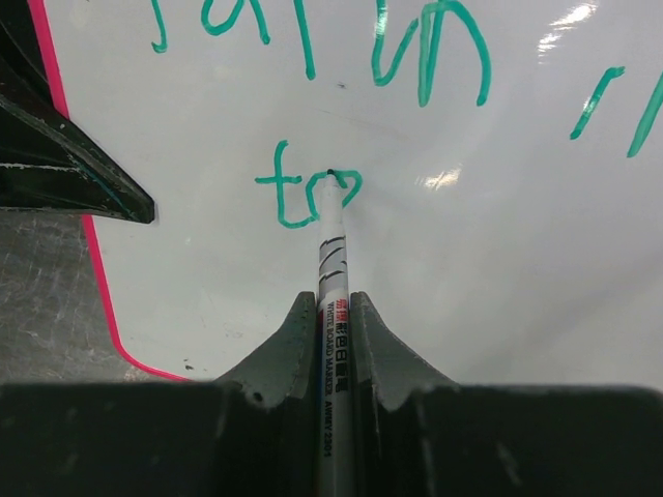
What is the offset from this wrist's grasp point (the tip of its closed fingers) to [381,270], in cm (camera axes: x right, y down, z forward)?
(2.2, -0.7, 6.1)

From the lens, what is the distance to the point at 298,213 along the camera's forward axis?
0.20m

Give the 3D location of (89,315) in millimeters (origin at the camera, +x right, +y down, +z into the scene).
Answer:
(-175, 48, 326)

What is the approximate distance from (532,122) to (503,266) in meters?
0.07

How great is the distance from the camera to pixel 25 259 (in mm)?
330

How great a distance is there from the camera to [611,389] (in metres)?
0.03

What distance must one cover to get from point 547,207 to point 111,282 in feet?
0.76

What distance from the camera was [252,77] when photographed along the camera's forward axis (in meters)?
0.17

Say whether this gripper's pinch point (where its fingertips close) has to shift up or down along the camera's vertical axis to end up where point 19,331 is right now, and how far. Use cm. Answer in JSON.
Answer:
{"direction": "down", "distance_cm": 4.2}

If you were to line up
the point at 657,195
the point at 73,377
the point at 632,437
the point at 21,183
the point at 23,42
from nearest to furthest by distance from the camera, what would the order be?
the point at 632,437, the point at 657,195, the point at 23,42, the point at 21,183, the point at 73,377

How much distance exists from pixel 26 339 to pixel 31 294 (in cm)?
3.2

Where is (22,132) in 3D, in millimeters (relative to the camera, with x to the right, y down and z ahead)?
(-133, -50, 193)

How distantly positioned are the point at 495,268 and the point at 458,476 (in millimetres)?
177

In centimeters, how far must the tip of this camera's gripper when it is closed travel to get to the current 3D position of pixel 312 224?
6.2

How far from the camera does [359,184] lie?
0.608ft

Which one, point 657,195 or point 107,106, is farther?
point 107,106

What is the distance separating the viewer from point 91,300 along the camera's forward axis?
32.8 centimetres

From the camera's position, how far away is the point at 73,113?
0.20 metres

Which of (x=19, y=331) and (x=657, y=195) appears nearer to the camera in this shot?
(x=657, y=195)

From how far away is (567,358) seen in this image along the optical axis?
0.721 feet

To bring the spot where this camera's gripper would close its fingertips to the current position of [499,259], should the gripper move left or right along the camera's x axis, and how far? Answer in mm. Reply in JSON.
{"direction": "right", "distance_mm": 71}

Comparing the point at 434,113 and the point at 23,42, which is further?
the point at 23,42

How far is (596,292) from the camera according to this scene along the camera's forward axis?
0.631 ft

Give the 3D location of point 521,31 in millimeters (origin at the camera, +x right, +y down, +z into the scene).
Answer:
(60, -69, 140)

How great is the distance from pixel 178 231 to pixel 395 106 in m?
0.12

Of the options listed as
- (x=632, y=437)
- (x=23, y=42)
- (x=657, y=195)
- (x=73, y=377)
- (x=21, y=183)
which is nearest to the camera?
(x=632, y=437)

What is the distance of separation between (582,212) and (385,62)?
95mm
